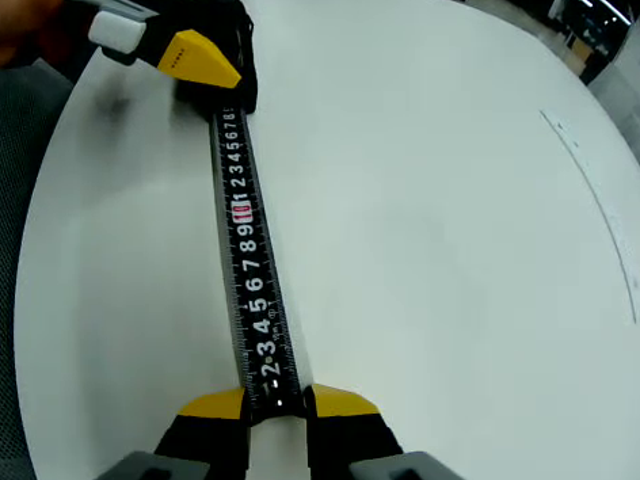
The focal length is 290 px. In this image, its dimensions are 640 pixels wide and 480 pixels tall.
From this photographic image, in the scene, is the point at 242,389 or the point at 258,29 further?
the point at 258,29

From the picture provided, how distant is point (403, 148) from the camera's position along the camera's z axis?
198 mm

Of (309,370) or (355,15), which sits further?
(355,15)

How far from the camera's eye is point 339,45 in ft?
0.848

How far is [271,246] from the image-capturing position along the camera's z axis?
0.466ft

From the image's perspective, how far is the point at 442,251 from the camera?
16.6 cm

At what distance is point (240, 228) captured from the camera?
0.139 m

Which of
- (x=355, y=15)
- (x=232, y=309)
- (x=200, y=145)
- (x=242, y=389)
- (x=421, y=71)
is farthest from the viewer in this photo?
(x=355, y=15)

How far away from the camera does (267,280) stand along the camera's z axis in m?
0.132

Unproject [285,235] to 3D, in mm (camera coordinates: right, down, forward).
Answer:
(-19, -3, 158)

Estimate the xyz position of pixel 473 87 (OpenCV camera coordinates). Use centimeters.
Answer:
(18.3, -17.4, 26.2)

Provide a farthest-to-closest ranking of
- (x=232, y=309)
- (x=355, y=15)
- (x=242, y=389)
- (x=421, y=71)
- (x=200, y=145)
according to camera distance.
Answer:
(x=355, y=15) → (x=421, y=71) → (x=200, y=145) → (x=232, y=309) → (x=242, y=389)

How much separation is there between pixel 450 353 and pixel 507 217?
0.116 metres

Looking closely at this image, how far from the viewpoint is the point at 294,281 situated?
0.484 feet

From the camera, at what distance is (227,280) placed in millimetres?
137

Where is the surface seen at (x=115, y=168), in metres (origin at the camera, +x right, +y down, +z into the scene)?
(-0.146, -0.054, 0.165)

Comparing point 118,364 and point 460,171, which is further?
point 460,171

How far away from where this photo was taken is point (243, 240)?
137 millimetres

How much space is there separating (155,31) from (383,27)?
1.009ft

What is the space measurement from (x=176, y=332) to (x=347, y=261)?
9.9 centimetres

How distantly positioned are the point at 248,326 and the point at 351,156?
12.8cm

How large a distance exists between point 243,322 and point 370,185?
0.374 ft
